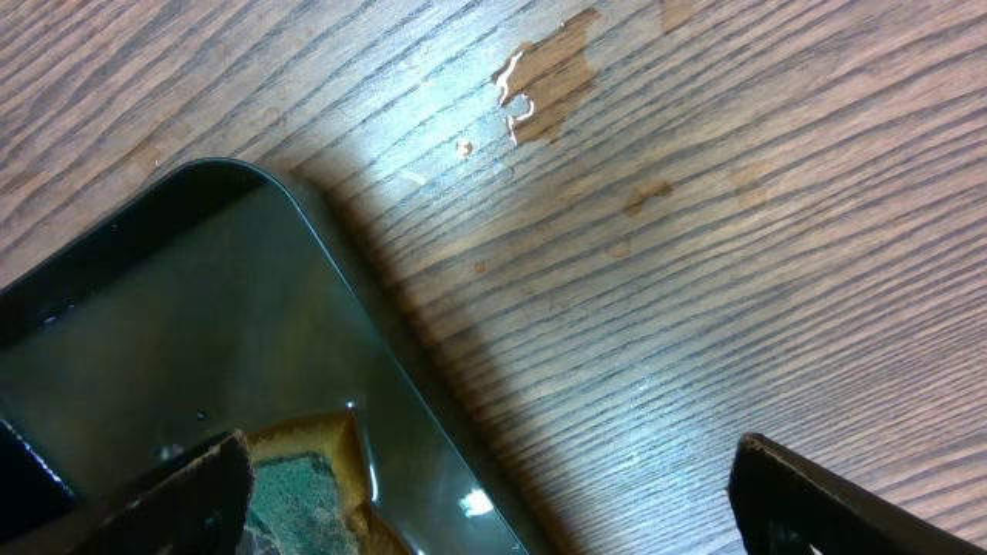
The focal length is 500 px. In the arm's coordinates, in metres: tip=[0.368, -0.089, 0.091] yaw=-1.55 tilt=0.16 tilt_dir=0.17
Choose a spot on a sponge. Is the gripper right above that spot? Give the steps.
Sponge: pixel (301, 486)
Where the gripper would land: (496, 300)
Error right in the image ≈ -0.071 m
Error up in the image ≈ -0.066 m
Image right, in the arm's axes = (cos(yaw), sin(yaw)) = (cos(-1.55), sin(-1.55)) = (0.021, -1.000)
Image up, in the arm's axes = (-sin(yaw), cos(yaw)) = (1.000, 0.021)
Move = error right * image right + error up * image up = -0.071 * (0.021, -1.000) + (-0.066) * (1.000, 0.021) = (-0.067, 0.070) m
Goal = tip + move = (0.368, -0.089) + (-0.067, 0.070) = (0.301, -0.019) m
Length of the move = sqrt((-0.067)^2 + 0.070^2) = 0.097 m
Lined up (within 0.02 m)? 0.097 >= 0.02, so no
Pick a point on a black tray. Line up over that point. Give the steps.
Black tray: pixel (154, 293)
Where the gripper would land: (496, 300)
Error right in the image ≈ -0.131 m
Error up in the image ≈ 0.001 m
Image right, in the arm's axes = (cos(yaw), sin(yaw)) = (cos(-1.55), sin(-1.55)) = (0.021, -1.000)
Image up, in the arm's axes = (-sin(yaw), cos(yaw)) = (1.000, 0.021)
Move = error right * image right + error up * image up = -0.131 * (0.021, -1.000) + 0.001 * (1.000, 0.021) = (-0.002, 0.131) m
Goal = tip + move = (0.368, -0.089) + (-0.002, 0.131) = (0.366, 0.042) m
Length of the move = sqrt((-0.002)^2 + 0.131^2) = 0.131 m
Already lined up (within 0.02 m)? 0.131 >= 0.02, so no
